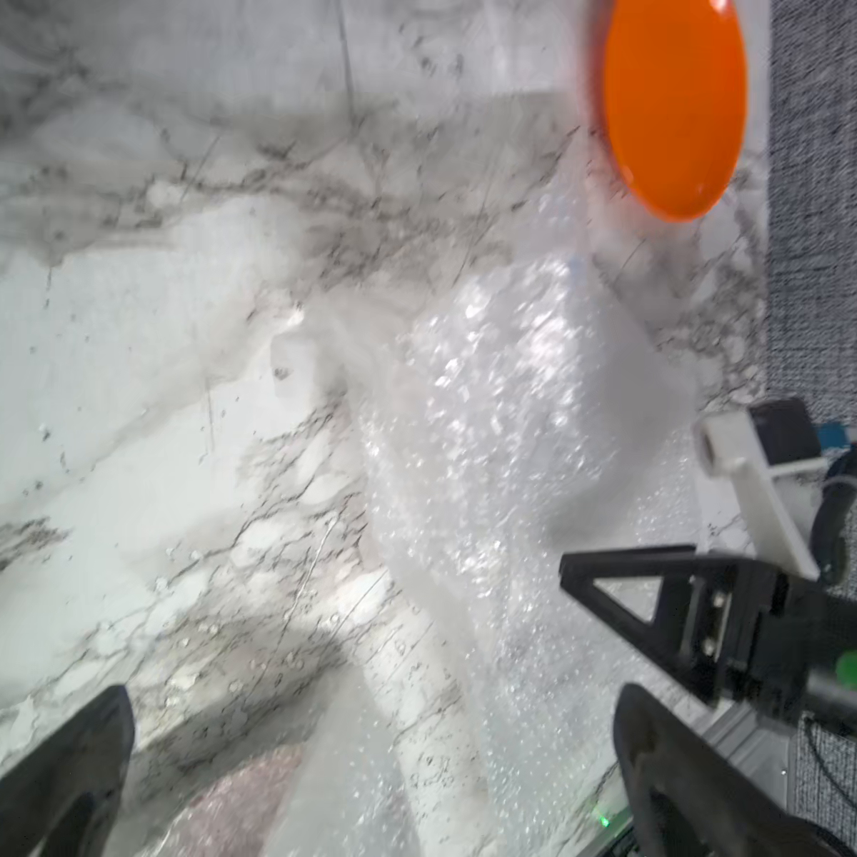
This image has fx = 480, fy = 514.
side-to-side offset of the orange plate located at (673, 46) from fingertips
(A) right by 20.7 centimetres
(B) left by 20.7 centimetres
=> A
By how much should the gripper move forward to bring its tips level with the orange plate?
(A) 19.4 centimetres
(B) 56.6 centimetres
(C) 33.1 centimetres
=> C
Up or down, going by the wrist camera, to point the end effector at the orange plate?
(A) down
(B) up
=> B
